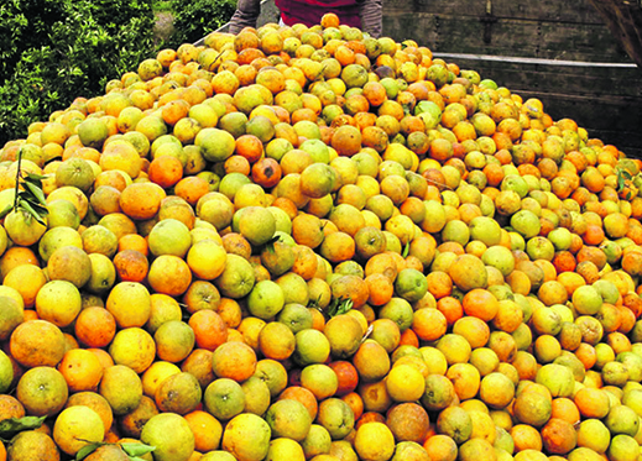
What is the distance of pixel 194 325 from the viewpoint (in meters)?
2.75

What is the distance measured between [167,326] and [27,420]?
1.89ft

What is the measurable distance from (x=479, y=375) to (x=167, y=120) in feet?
6.01

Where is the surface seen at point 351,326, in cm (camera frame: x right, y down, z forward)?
(12, 38, 298)

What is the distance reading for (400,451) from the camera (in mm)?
2899

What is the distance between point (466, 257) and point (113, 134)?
1.81 meters

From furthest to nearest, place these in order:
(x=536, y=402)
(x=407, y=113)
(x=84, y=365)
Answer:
(x=407, y=113) → (x=536, y=402) → (x=84, y=365)

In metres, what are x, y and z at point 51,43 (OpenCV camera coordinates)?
(-3.37, -2.33, 9.07)

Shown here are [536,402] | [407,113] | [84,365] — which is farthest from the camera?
[407,113]

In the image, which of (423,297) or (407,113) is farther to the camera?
(407,113)

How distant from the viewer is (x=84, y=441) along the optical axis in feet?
7.60

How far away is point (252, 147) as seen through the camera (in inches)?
135

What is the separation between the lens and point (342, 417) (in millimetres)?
2870

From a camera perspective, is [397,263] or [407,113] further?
[407,113]

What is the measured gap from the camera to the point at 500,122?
4.87 meters

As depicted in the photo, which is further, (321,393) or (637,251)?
(637,251)

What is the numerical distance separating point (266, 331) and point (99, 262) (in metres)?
0.67

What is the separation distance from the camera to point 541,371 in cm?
360

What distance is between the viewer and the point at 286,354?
286cm

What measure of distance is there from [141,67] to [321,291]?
7.12ft

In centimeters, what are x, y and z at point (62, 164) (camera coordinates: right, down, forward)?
(-107, -27, 302)

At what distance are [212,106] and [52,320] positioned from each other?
1424 mm

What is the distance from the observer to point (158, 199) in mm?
3000
